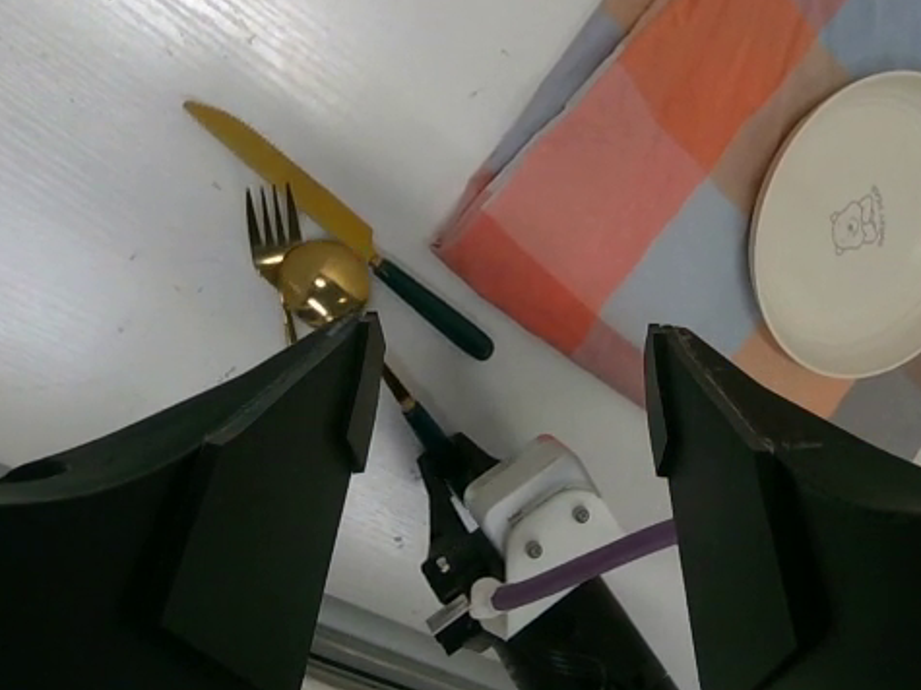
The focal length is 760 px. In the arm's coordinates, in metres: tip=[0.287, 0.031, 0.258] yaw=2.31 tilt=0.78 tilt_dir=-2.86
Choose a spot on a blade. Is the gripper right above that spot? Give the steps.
Blade: at (317, 202)
Where the gripper would land: (329, 192)
Error right in the image ≈ -0.007 m
Error up in the image ≈ -0.005 m
Image right, in the arm's axes = (cos(yaw), sin(yaw)) = (cos(2.31), sin(2.31)) = (-0.674, 0.739)
Image up, in the arm's axes = (-sin(yaw), cos(yaw)) = (-0.739, -0.674)
Move = error right · image right + error up · image up = -0.007 · (-0.674, 0.739) + (-0.005) · (-0.739, -0.674) = (0.008, -0.002) m
New position = tip + move = (0.287, 0.031) + (0.008, -0.002) = (0.295, 0.029) m
Length of the move = √(0.008² + (-0.002)²) = 0.008 m
Lined up (within 0.02 m)? 0.008 < 0.02, so yes
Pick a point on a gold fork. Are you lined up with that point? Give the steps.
Gold fork: at (270, 247)
Where the gripper would land: (329, 192)
Error right in the image ≈ -0.029 m
Error up in the image ≈ -0.025 m
Image right, in the arm's axes = (cos(yaw), sin(yaw)) = (cos(2.31), sin(2.31)) = (-0.674, 0.739)
Image up, in the arm's axes = (-sin(yaw), cos(yaw)) = (-0.739, -0.674)
Move = error right · image right + error up · image up = -0.029 · (-0.674, 0.739) + (-0.025) · (-0.739, -0.674) = (0.038, -0.005) m
New position = tip + move = (0.287, 0.031) + (0.038, -0.005) = (0.325, 0.026) m
Length of the move = √(0.038² + (-0.005)²) = 0.038 m
Lined up (within 0.02 m)? 0.038 ≥ 0.02, so no
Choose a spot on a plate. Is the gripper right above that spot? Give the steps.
Plate: at (873, 227)
Where the gripper would land: (329, 192)
Error right in the image ≈ 0.346 m
Error up in the image ≈ -0.036 m
Image right, in the arm's axes = (cos(yaw), sin(yaw)) = (cos(2.31), sin(2.31)) = (-0.674, 0.739)
Image up, in the arm's axes = (-sin(yaw), cos(yaw)) = (-0.739, -0.674)
Move = error right · image right + error up · image up = 0.346 · (-0.674, 0.739) + (-0.036) · (-0.739, -0.674) = (-0.207, 0.280) m
New position = tip + move = (0.287, 0.031) + (-0.207, 0.280) = (0.080, 0.311) m
Length of the move = √((-0.207)² + 0.280²) = 0.348 m
Lined up (within 0.02 m)? 0.348 ≥ 0.02, so no
